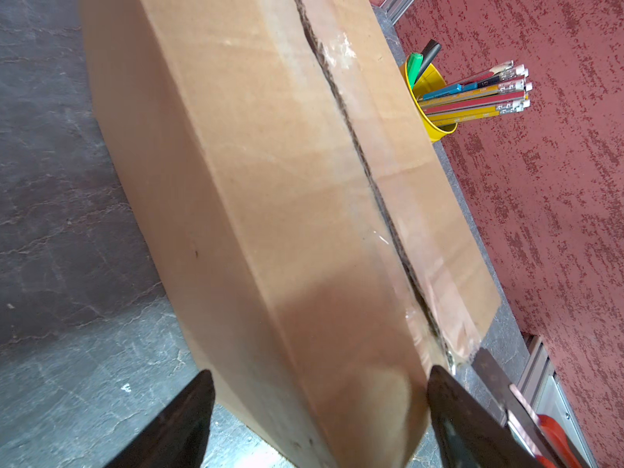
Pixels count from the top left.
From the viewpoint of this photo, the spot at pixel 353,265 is 91 millimeters away.
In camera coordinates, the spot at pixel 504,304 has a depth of 486 millimeters.
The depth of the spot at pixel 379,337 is 89 millimeters.
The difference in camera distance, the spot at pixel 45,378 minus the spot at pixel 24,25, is -41 millimeters.
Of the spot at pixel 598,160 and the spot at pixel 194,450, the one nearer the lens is the spot at pixel 194,450.
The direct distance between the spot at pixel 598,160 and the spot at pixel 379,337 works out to 555 millimeters.
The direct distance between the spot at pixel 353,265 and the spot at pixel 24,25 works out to 297 millimeters.
